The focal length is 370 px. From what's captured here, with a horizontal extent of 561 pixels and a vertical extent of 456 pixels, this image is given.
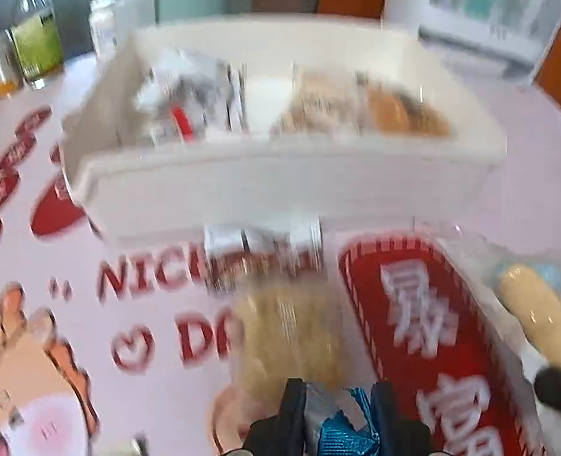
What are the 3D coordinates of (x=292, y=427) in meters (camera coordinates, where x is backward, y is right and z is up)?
(-0.086, 0.002, -0.052)

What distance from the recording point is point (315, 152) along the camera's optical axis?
0.227 m

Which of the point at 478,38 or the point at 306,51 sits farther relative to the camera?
the point at 478,38

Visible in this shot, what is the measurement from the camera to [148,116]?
1.233 feet

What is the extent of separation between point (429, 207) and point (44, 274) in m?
0.328

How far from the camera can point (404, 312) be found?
0.808 ft

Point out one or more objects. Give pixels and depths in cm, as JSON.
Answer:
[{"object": "rice-cracker packet", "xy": [285, 337], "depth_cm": 20.2}, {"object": "white bin", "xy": [276, 183], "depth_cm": 24.7}]

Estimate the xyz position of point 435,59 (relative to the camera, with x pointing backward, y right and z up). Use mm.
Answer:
(-321, 147, 179)

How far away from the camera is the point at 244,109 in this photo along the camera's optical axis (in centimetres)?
38.9

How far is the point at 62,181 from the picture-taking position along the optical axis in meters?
0.323

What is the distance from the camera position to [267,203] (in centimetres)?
26.4

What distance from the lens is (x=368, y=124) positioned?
0.269 metres

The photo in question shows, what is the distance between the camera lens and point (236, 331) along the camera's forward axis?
0.233m

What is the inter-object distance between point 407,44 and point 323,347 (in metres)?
0.358

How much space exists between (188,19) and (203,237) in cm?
37.0

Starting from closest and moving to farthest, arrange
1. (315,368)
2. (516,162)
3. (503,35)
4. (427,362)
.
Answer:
(315,368)
(427,362)
(516,162)
(503,35)

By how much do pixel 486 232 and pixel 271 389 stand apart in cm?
24.4

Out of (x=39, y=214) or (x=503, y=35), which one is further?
(x=503, y=35)
